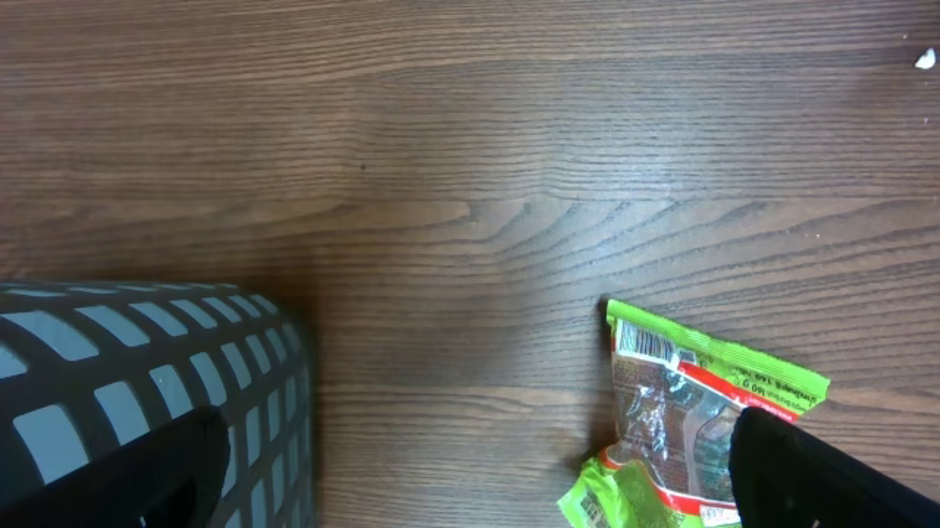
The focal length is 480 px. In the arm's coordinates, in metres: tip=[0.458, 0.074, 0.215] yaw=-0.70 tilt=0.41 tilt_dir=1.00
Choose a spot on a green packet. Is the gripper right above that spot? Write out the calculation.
Green packet: pixel (691, 376)
Spot straight below the gripper: (489, 300)
Error right in the image ≈ 0.117 m
Error up in the image ≈ -0.038 m
Image right, in the arm's axes = (cos(yaw), sin(yaw)) = (cos(-0.70), sin(-0.70)) = (0.765, -0.644)
Image up, in the arm's axes = (-sin(yaw), cos(yaw)) = (0.644, 0.765)
Move = error right × image right + error up × image up = 0.117 × (0.765, -0.644) + (-0.038) × (0.644, 0.765) = (0.065, -0.104) m
Goal = tip + move = (0.458, 0.074) + (0.065, -0.104) = (0.523, -0.030) m
Distance to move = √(0.065² + (-0.104)²) = 0.123 m
Lined up (within 0.02 m)? 0.123 ≥ 0.02, so no
